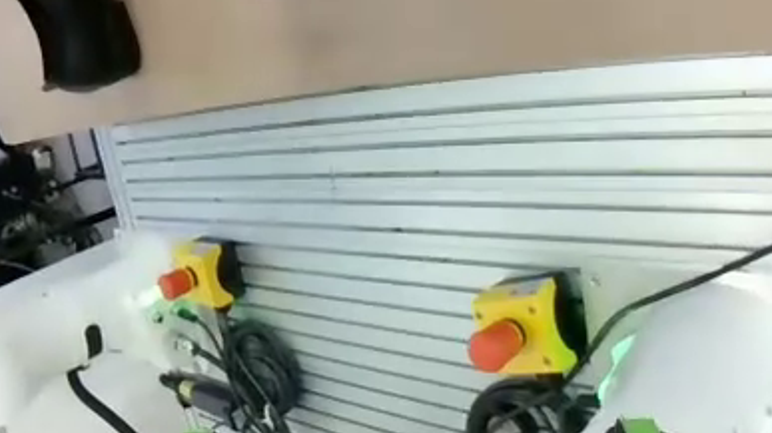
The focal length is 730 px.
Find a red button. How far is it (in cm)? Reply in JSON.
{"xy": [501, 340], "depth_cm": 59.5}
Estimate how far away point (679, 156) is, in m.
0.53
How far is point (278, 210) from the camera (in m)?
0.87
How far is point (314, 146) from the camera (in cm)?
78.4
